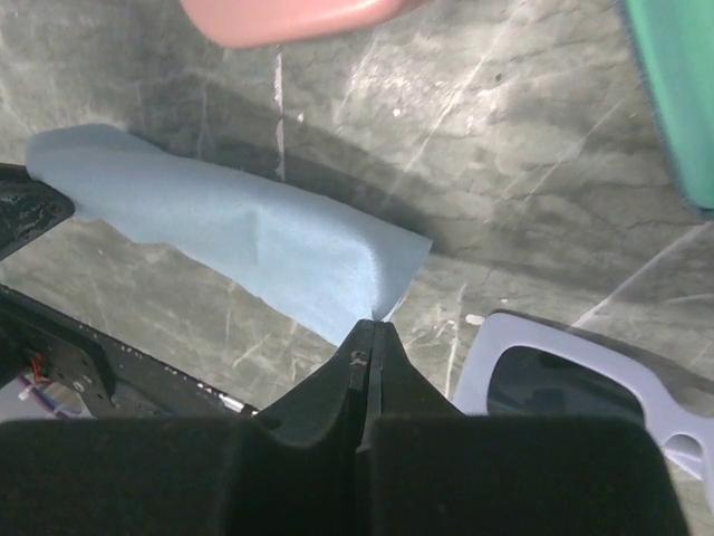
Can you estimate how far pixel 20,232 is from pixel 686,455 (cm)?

~22.8cm

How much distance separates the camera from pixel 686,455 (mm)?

~152mm

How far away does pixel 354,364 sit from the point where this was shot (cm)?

~10.4cm

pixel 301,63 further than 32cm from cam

no

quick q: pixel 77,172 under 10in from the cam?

yes

